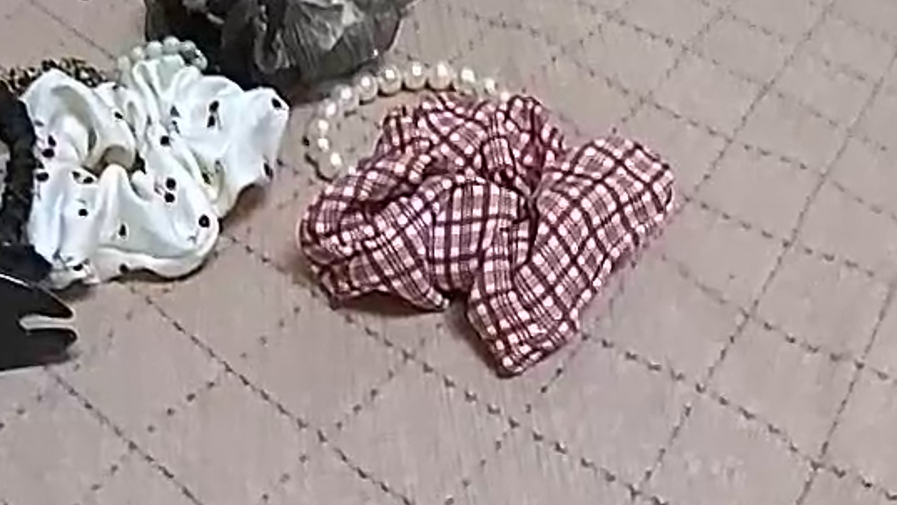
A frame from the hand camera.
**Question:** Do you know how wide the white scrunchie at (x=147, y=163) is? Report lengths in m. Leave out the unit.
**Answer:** 0.070

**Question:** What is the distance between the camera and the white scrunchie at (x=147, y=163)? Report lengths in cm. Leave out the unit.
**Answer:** 28.4

